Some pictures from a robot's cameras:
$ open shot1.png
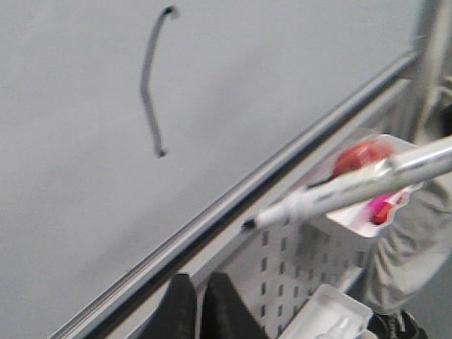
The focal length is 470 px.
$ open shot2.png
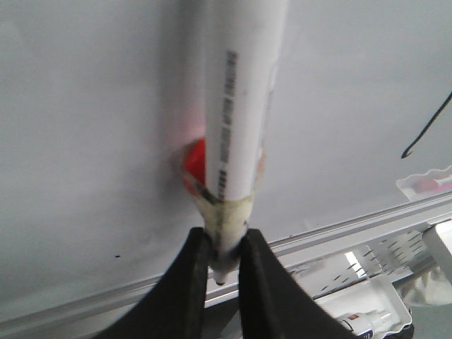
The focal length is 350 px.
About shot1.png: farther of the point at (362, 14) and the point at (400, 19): the point at (400, 19)
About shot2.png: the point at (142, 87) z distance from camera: 9.0 centimeters
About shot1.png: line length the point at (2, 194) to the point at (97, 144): 5.7 centimeters
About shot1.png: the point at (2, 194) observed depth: 22.6 centimeters
